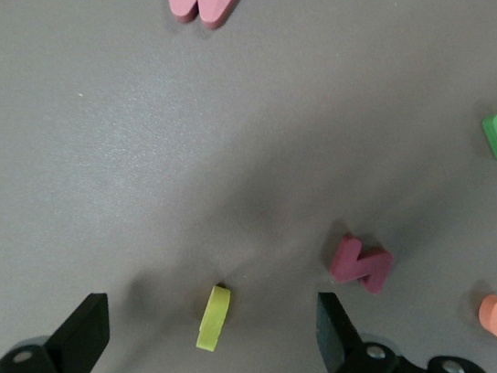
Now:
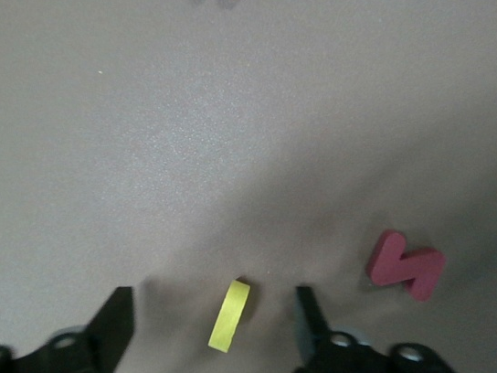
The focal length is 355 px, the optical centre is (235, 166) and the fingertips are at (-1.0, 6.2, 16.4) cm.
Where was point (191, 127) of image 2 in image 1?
[171, 147]
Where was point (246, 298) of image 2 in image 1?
[229, 301]
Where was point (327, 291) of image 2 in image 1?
[297, 289]
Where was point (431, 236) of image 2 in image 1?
[381, 239]
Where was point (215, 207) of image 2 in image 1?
[195, 220]
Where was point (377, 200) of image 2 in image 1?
[337, 210]
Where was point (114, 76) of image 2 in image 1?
[94, 98]
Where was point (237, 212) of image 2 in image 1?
[215, 224]
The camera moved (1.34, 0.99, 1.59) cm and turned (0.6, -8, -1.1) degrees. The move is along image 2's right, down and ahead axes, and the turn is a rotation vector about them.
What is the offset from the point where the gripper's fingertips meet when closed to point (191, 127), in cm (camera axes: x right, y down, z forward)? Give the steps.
Same point in image 1: (171, 147)
Lens distortion: small
Without the rotation = (171, 147) rotated by (-0.6, 8, 1.1) degrees = (222, 150)
Shift in x = 222 - 191 = 31 px
Pixels from centre = 222 - 235 = -13 px
Depth = (focal length * move right - pixels from centre * move ahead) / shift = (355 * 1.34 - (-13) * 1.59) / 31 = (475.7 - (-20.67)) / 31 = 496.37 / 31 = 16.0 cm
Right of the camera = (x - centre x) * depth / focal length = (191 - 235) * 16.0 / 355 = -2.0 cm
Down from the camera = (y - centre y) * depth / focal length = (127 - 166) * 16.0 / 355 = -1.8 cm
Offset = (right, down, depth) - fingertips = (-2.0, -1.8, 16.0) - (-1.0, 6.2, 16.4) = (-1.0, -8.0, -0.4) cm
Between the fingers? no
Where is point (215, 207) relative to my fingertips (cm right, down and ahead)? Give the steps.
Same point in image 1: (195, 220)
Lens distortion: small
Without the rotation = (195, 220) rotated by (-0.6, 8, 1.1) degrees = (244, 223)
Shift in x = 244 - 215 = 29 px
Pixels from centre = 244 - 235 = 9 px
Depth = (focal length * move right - pixels from centre * move ahead) / shift = (355 * 1.34 - 9 * 1.59) / 29 = (475.7 - 14.31) / 29 = 461.39 / 29 = 15.9 cm
Right of the camera = (x - centre x) * depth / focal length = (215 - 235) * 15.9 / 355 = -0.9 cm
Down from the camera = (y - centre y) * depth / focal length = (207 - 166) * 15.9 / 355 = 1.8 cm
Offset = (right, down, depth) - fingertips = (-0.9, 1.8, 15.9) - (-1.0, 6.2, 16.4) = (0.1, -4.4, -0.5) cm
Between the fingers? no
